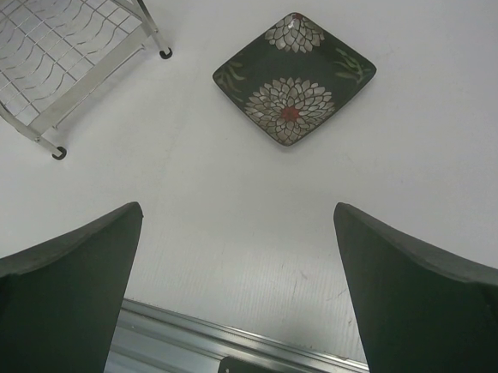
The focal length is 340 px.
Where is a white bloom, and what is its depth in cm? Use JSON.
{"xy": [289, 107], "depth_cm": 51.7}
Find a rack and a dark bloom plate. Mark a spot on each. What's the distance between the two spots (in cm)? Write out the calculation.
Rack: pixel (51, 32), depth ≈ 64.8 cm
Dark bloom plate: pixel (297, 75), depth ≈ 53.9 cm
Difference across the image ≈ 47.6 cm
Depth difference = 64.8 - 53.9 = 10.9 cm
Total distance = √(difference across the image² + depth difference²) = √(47.6² + 10.9²) = 48.8 cm
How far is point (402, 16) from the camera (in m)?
0.558
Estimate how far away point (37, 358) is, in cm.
7.7
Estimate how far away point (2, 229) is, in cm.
53.6
